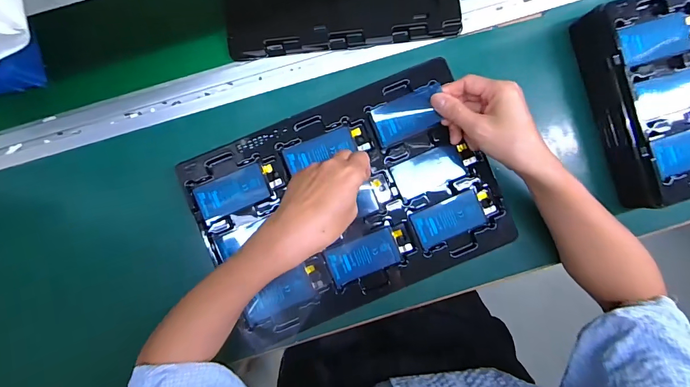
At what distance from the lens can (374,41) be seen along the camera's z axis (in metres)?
0.434

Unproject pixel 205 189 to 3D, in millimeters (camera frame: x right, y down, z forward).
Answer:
(-157, -5, 411)

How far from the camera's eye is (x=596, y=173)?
445mm

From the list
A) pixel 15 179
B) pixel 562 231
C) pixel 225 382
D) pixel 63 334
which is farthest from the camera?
pixel 63 334

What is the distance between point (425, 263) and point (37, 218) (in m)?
0.681

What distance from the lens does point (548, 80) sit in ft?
1.462

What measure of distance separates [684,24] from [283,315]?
1.791 ft

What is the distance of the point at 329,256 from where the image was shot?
415 millimetres

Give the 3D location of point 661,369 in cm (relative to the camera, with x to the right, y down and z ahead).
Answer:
(27.0, 15.0, 31.0)

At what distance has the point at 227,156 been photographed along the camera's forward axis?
0.414 metres

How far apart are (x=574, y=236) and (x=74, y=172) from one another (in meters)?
0.809

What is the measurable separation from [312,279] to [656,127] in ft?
1.343

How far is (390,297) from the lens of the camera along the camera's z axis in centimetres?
42.1

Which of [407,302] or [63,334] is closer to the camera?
[407,302]

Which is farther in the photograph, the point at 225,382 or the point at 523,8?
the point at 523,8

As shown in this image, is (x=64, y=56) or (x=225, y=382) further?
(x=64, y=56)

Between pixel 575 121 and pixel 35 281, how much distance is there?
912mm

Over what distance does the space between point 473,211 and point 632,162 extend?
0.183 meters

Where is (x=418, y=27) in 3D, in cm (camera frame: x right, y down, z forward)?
(8.7, -19.8, 43.2)

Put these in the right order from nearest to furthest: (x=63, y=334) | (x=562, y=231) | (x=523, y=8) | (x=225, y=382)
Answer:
(x=225, y=382), (x=562, y=231), (x=523, y=8), (x=63, y=334)

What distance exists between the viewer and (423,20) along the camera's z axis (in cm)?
43.1

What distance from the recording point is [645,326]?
341mm

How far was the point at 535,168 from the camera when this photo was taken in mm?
353
